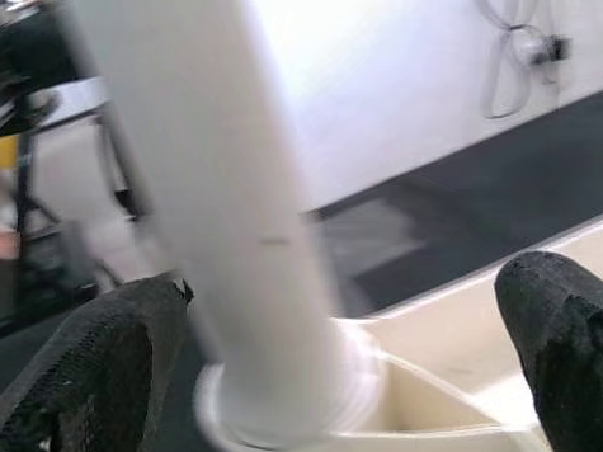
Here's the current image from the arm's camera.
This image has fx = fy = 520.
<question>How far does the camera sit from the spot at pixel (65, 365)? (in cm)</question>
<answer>The camera is 7 cm from the spot at pixel (65, 365).</answer>
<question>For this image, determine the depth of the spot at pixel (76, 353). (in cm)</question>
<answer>Somewhere near 7 cm.</answer>
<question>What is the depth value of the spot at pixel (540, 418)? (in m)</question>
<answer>0.08 m from the camera.</answer>
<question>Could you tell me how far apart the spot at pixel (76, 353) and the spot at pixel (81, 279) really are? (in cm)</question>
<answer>I get 98 cm.</answer>
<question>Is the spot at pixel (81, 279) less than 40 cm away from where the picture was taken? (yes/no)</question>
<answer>no</answer>
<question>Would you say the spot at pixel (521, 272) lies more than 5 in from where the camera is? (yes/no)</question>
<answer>no</answer>
